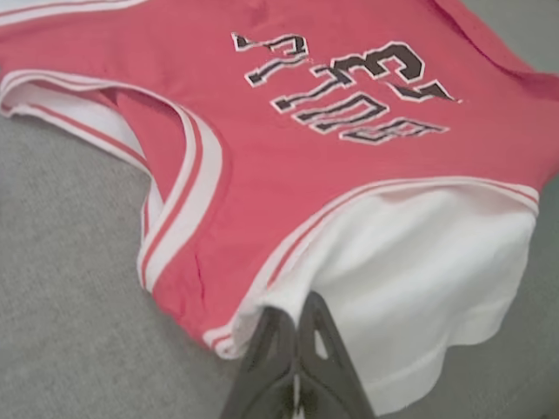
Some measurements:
Is pixel (x=10, y=62) further back in the scene than pixel (x=192, y=291)? (yes/no)
Yes
Can you estimate how far pixel (x=10, y=62) is from pixel (x=267, y=78)?
~15.0 centimeters
Check whether the distance from the camera to pixel (x=32, y=271) is below 8.3 centimeters. (yes/no)
No
I'd like the distance from the camera to pixel (x=462, y=207).
~15.1 centimeters
Camera distance of pixel (x=16, y=189)?
~21.6 centimeters
